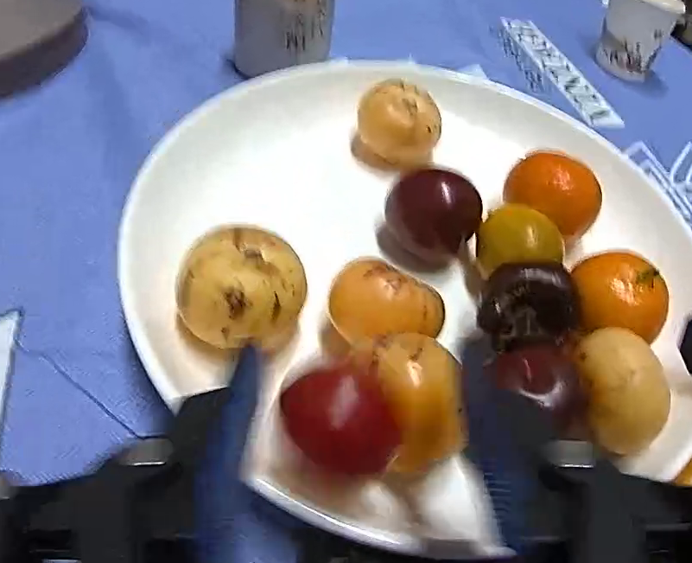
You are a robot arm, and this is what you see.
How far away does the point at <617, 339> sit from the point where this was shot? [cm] 16.2 cm or so.
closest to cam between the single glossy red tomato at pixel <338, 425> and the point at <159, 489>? It's the point at <159, 489>.
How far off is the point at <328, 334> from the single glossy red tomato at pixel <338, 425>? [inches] roughly 2.8 in
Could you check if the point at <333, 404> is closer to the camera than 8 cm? nope
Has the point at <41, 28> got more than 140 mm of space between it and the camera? yep
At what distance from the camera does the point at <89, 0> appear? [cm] Looks like 38.5 cm.
